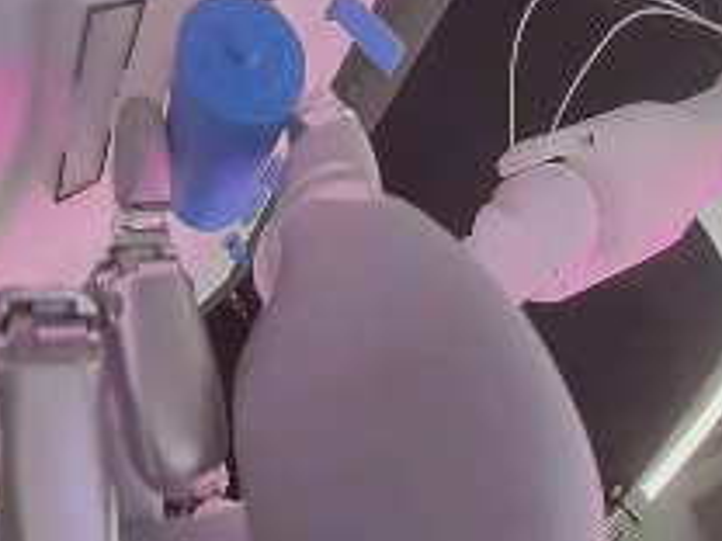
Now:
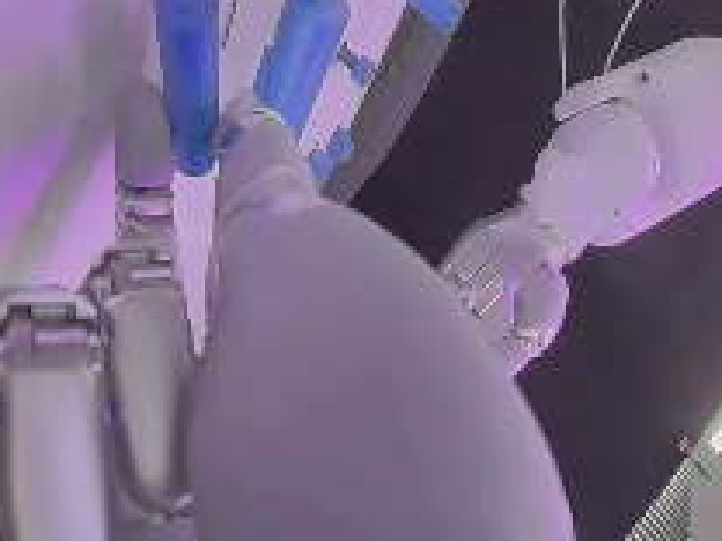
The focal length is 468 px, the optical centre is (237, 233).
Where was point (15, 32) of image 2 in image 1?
out of view
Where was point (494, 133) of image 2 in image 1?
[438, 179]
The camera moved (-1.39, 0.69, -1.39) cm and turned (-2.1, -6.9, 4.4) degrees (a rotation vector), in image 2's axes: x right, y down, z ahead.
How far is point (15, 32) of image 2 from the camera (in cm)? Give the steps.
Same point in image 1: out of view, so can't triangulate
Estimated depth ≈ 8.7 cm
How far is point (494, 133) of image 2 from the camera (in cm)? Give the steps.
Same point in image 1: (438, 179)
Lens distortion: too large to triangulate
Estimated depth ≈ 72.4 cm
